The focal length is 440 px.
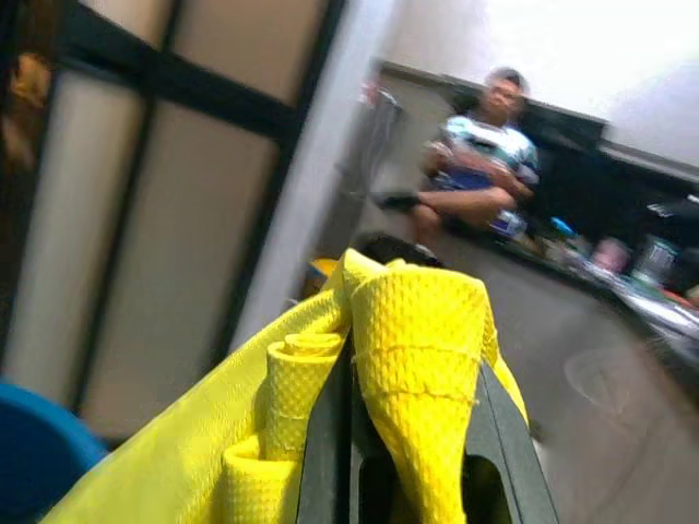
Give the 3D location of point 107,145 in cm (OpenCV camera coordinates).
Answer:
(-43.2, -20.0, 78.8)

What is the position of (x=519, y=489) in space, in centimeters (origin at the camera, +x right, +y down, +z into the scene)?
(2.4, 3.2, 6.1)

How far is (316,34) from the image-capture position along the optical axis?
0.956 meters

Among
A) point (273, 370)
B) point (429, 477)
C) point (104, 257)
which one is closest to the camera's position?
point (429, 477)

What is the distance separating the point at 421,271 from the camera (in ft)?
0.238

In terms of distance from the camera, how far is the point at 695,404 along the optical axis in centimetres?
90.7

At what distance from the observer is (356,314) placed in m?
0.077

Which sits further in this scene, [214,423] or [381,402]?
[214,423]

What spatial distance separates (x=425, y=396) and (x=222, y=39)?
3.032 feet

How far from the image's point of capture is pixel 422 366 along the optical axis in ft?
0.218

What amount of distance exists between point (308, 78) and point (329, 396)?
3.280ft

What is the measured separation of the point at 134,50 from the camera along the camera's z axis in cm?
78.6

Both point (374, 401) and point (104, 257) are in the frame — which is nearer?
point (374, 401)

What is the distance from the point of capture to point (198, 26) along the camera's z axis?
2.689 ft

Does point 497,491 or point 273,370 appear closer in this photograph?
point 497,491

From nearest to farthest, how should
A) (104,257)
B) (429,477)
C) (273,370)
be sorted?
(429,477) → (273,370) → (104,257)

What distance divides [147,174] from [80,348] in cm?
37.4

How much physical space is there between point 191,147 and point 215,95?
0.375 ft

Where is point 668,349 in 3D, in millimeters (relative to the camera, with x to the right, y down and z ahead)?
(827, 239, 1130)

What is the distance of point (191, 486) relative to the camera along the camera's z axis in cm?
9.5

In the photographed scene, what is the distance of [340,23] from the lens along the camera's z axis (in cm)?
99.3

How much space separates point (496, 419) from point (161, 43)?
92.5 centimetres

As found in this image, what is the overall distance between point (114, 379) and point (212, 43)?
2.306 ft
